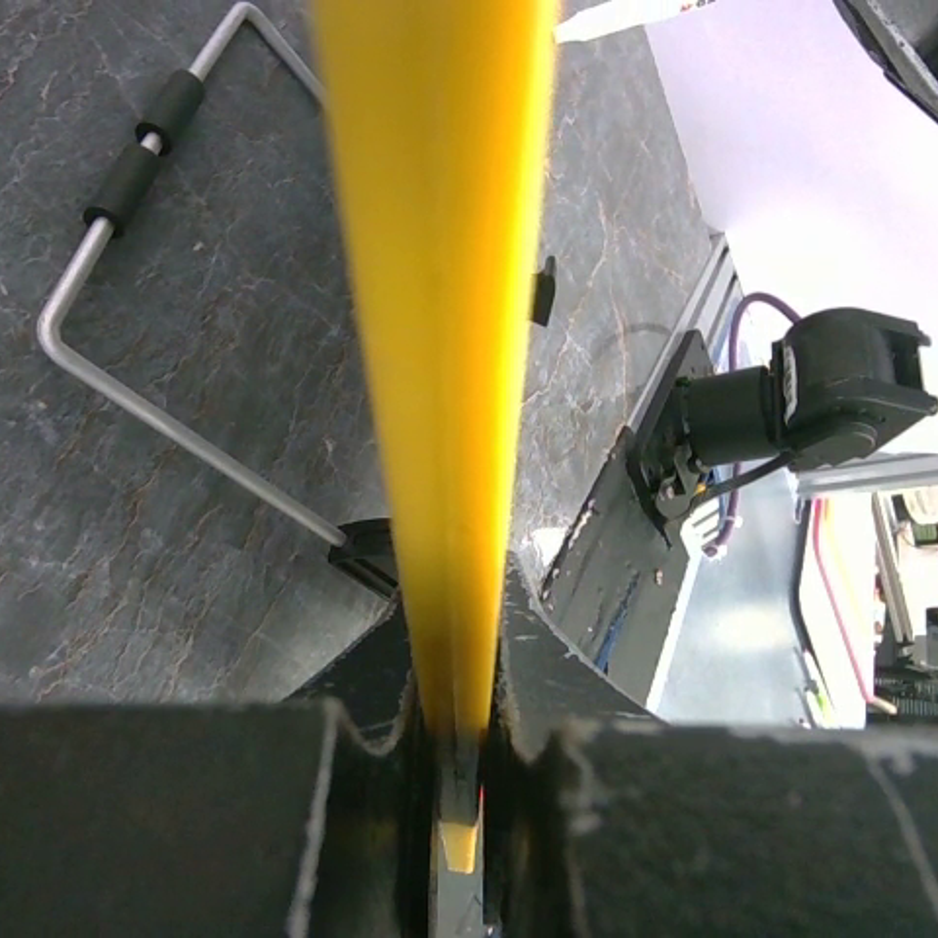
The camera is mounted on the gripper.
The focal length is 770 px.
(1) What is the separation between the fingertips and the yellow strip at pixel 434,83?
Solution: Approx. 0.121 m.
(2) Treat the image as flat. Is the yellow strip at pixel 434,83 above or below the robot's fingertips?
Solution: Above.
